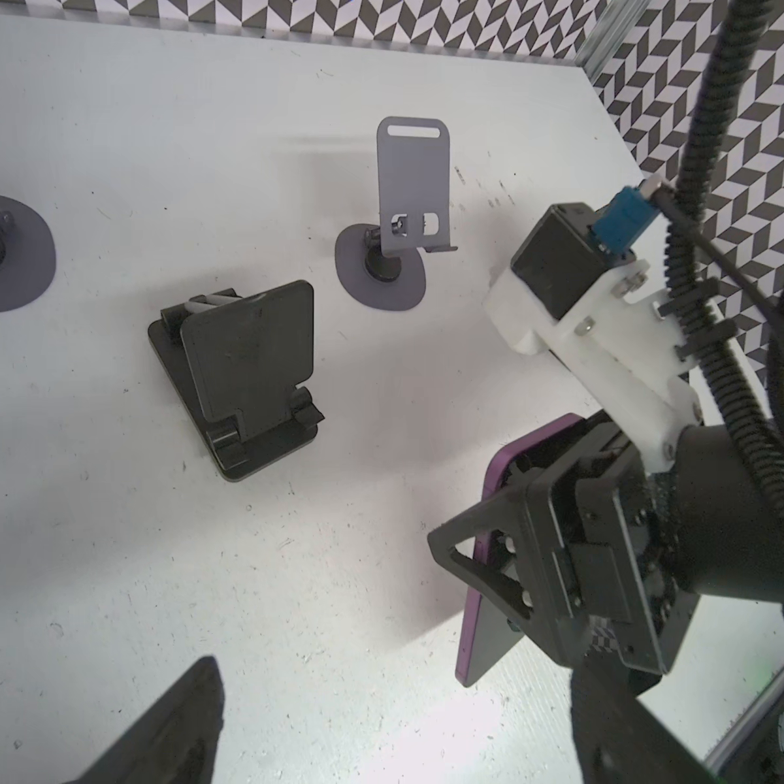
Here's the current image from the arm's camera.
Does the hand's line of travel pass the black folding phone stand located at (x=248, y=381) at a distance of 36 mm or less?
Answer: no
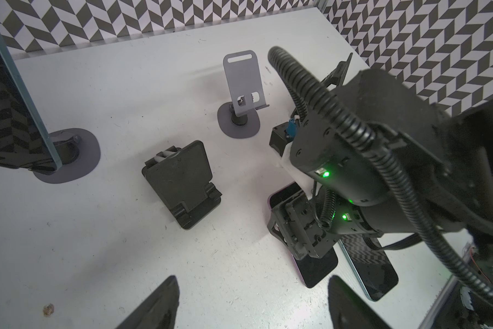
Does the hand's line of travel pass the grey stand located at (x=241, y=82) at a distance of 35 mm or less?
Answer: no
